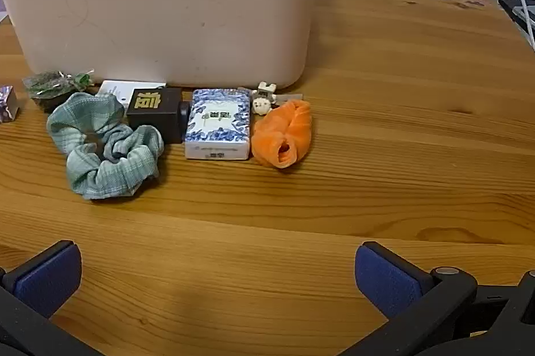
Q: Within the frame, could more equal-width items be lined up side by side to the left of the green scrunchie than to its right? Format: JSON
A: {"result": "no"}
Q: Would the green scrunchie be in the half of this photo touching the neighbouring image if the neighbour went on the left? Format: JSON
A: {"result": "yes"}
